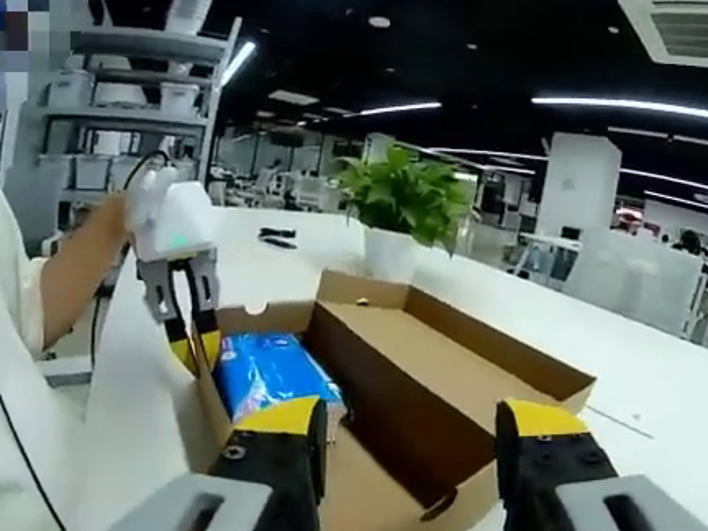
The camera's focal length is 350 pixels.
The potted plant at x=405, y=200 is how far from the camera? No need to be exact. Write numbers in words.
Answer:
eight hundred one millimetres
farther from camera: the point at x=430, y=290 than the box at x=405, y=405? True or false?
Answer:
true
Determine whether the point at x=408, y=118 is positioned at a distance of less than 2500 millimetres from the camera. True or false?
Answer:
false
I need to know: is the point at x=356, y=397 over 180 millimetres from the camera? True or false?
Answer:
true
Which lies at a shorter distance from the camera: the point at x=241, y=290 or the point at x=322, y=290?
Answer:
the point at x=322, y=290
How far off is the point at x=589, y=172 from whoever took this picture? No need to be exact. Write numbers in words.
Answer:
four thousand one hundred ninety-six millimetres
How distant is the box at x=405, y=405 from the potted plant at x=405, y=200? No need to be exact. Write numbers in words.
Answer:
five hundred ninety-six millimetres
how far apart the point at x=241, y=290 and the point at x=384, y=10
No need to be exact. Write numbers in words.
Answer:
three thousand one hundred twenty-four millimetres
